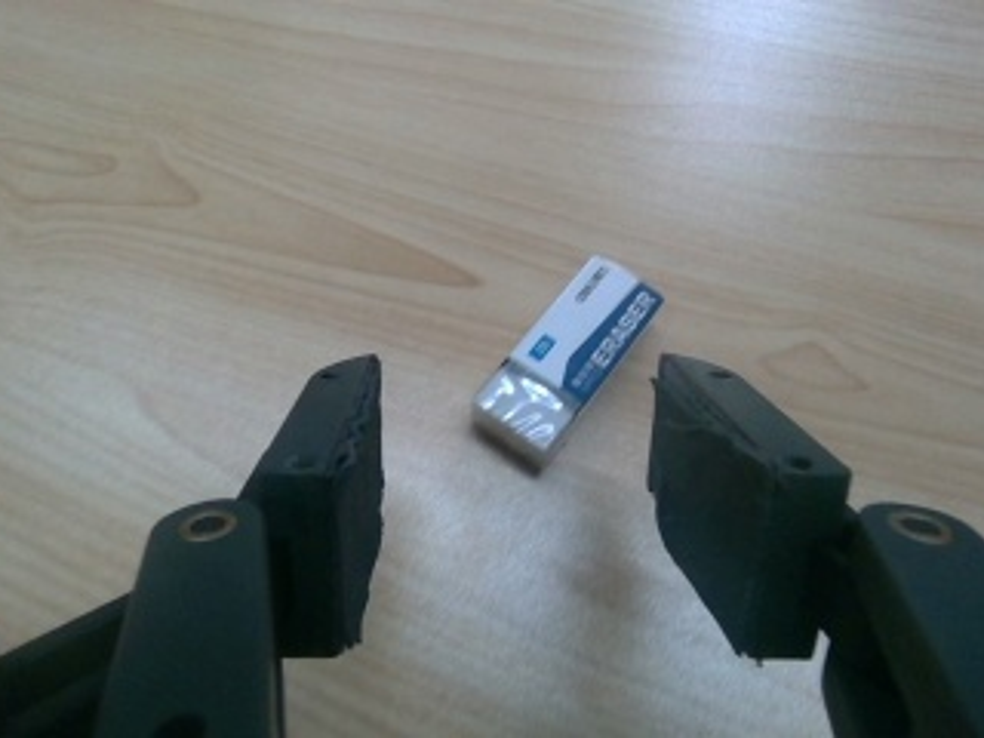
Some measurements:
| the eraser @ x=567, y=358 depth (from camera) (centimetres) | 12.9 |
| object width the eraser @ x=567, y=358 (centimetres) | 1.7 |
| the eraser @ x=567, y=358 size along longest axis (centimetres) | 4.4 |
